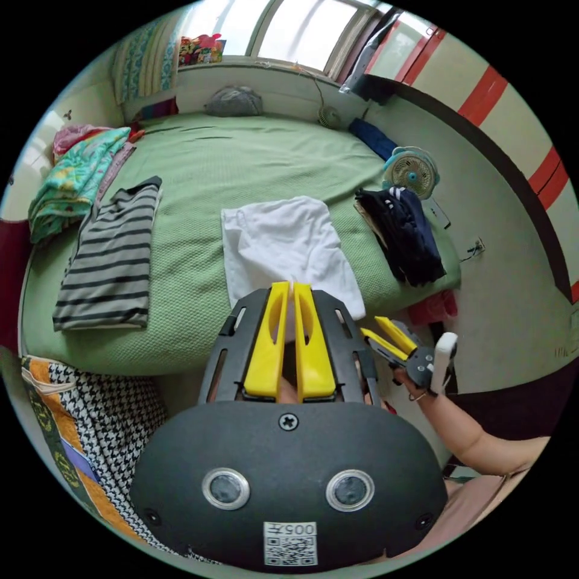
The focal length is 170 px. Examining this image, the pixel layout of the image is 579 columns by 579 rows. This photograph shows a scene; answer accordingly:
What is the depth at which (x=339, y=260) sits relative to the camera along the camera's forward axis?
1.600 ft

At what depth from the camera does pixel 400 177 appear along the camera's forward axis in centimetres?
72.2

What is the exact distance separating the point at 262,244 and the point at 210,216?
173 mm

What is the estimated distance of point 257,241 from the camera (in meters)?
0.438

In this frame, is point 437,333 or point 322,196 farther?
point 437,333

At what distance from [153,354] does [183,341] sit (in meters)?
0.087

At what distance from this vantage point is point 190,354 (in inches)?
13.32

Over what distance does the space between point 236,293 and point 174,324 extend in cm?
16.4

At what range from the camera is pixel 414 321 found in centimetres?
119.0

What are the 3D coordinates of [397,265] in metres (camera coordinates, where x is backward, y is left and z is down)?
(-0.534, -0.376, -0.095)

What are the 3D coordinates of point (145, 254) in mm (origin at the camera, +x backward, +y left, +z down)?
(-314, 362, -93)

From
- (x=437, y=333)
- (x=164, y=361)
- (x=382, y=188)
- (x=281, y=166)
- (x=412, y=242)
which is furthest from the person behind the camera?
(x=437, y=333)

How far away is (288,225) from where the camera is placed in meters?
0.477

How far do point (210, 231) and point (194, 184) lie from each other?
0.814 ft

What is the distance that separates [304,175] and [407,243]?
502 millimetres

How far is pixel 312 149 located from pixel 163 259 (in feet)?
3.308

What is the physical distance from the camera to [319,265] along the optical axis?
0.467m

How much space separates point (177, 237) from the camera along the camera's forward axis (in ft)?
1.212

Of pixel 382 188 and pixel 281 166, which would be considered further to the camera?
pixel 382 188

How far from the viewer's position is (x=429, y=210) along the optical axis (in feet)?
3.009

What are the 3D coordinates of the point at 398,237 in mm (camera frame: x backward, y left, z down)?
(-494, -360, -185)

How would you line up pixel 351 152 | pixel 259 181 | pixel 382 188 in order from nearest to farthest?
1. pixel 259 181
2. pixel 382 188
3. pixel 351 152

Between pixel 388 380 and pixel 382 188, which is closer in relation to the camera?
pixel 382 188
